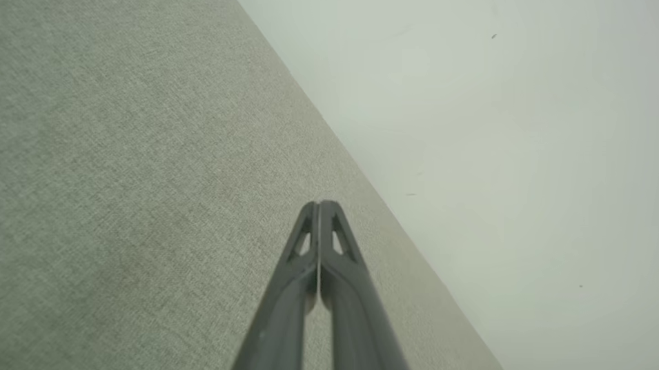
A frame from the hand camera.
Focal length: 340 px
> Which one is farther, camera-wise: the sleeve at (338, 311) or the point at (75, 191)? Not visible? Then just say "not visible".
not visible
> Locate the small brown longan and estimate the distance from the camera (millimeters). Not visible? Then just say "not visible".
not visible
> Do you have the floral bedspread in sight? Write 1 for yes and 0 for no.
0
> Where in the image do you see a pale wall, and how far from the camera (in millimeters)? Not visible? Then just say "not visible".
(528, 147), 592 mm
